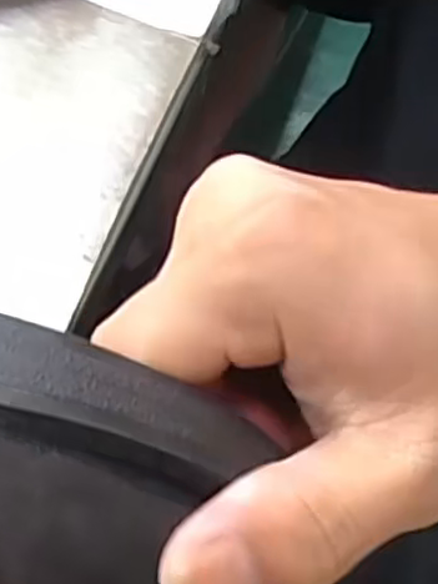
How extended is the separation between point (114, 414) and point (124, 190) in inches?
6.66

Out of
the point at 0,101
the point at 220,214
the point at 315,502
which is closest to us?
the point at 315,502

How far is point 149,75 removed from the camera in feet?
1.140

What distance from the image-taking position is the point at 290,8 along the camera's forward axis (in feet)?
3.500

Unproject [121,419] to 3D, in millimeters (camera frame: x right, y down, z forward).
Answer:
(-19, 25, 154)

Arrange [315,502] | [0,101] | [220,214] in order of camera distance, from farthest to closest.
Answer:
[0,101] → [220,214] → [315,502]

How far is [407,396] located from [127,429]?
0.058 metres

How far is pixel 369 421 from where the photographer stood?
0.169 meters

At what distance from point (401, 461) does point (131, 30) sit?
0.263m

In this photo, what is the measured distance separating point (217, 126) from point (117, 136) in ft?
3.185

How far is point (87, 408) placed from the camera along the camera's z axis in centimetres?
15.2

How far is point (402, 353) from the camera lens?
0.541 feet

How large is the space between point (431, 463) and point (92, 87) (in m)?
0.233

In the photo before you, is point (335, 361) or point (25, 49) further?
point (25, 49)

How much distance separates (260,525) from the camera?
14.8cm

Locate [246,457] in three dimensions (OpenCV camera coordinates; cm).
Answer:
(0.5, 3.3, 16.4)

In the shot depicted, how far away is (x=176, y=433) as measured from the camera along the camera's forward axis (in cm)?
15.8

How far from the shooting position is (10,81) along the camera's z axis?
1.078ft

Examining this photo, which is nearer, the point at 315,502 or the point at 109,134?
the point at 315,502

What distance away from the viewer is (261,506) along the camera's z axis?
0.493ft

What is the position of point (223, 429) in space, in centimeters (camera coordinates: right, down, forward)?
(0.1, 2.8, 16.5)

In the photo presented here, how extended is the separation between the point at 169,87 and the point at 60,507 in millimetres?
240

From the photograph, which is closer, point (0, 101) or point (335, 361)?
point (335, 361)
